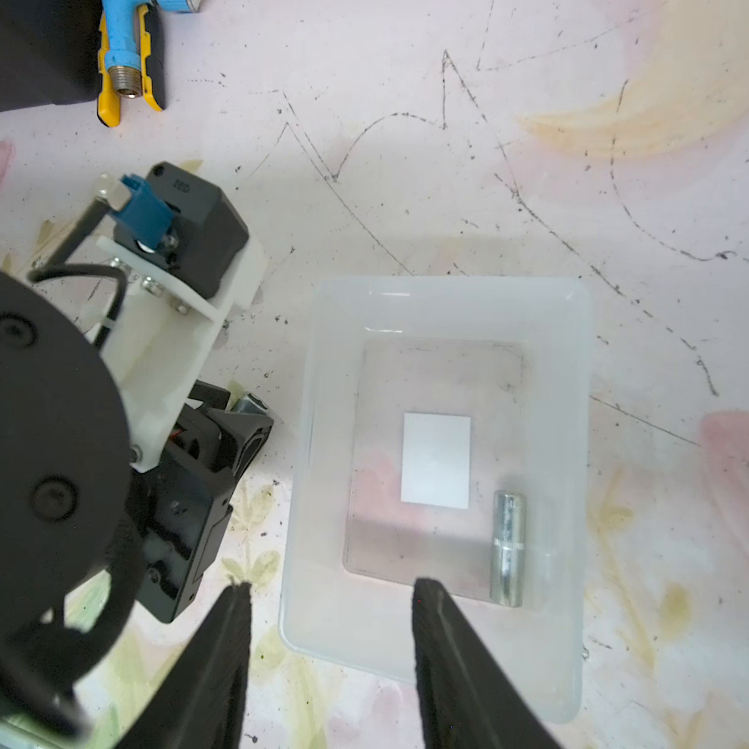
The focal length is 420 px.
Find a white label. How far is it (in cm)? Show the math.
Pixel: (436, 459)
Opposite edges: (402, 459), (470, 462)
Size in the image = sqrt((470 - 402)^2 + (462 - 459)^2) = 68 px
Real size: about 3.6 cm
Depth = focal length * real size / size in the image = 420 * 3.6 / 68 = 22.2 cm
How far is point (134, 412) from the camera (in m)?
0.147
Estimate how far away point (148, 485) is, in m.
0.155
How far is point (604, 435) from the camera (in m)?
0.212
